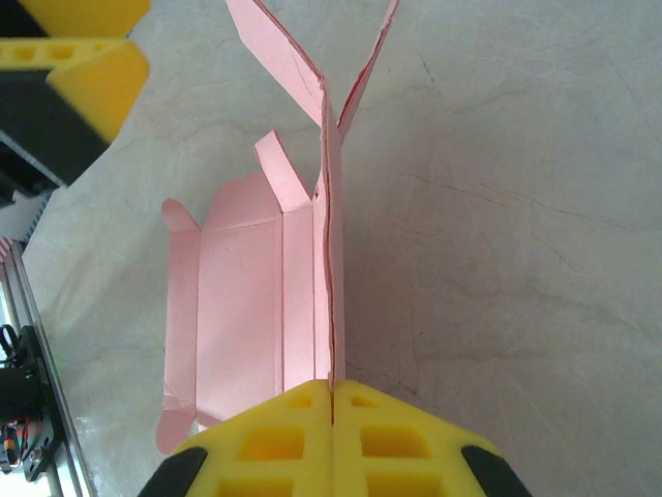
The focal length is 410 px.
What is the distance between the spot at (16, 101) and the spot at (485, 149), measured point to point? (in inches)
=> That's roughly 9 inches.
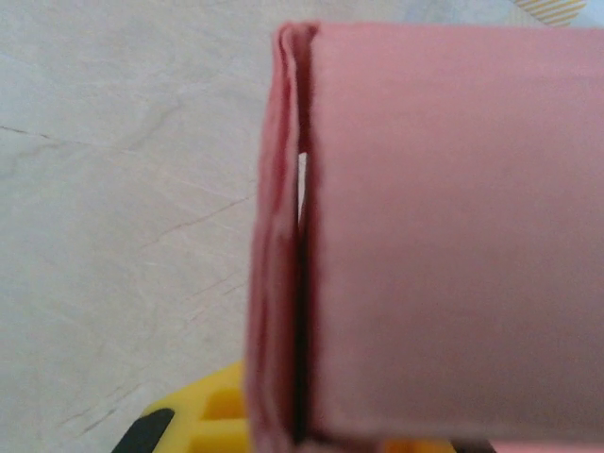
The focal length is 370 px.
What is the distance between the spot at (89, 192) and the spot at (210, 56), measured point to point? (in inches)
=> That's roughly 5 inches.
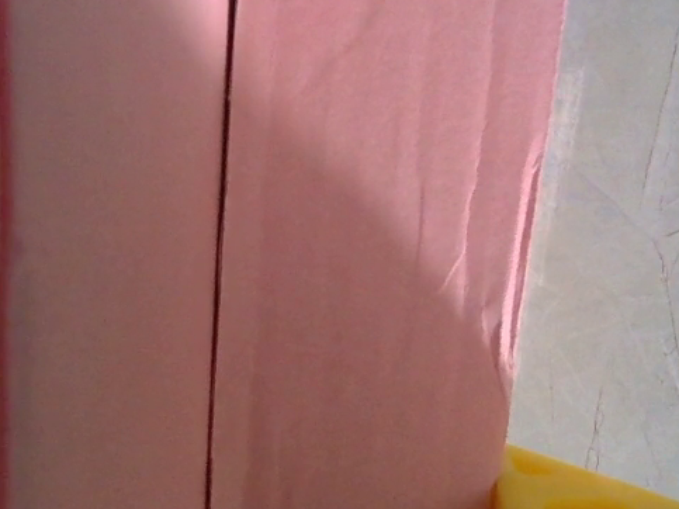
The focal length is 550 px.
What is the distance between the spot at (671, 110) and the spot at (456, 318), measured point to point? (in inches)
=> That's roughly 6 inches.
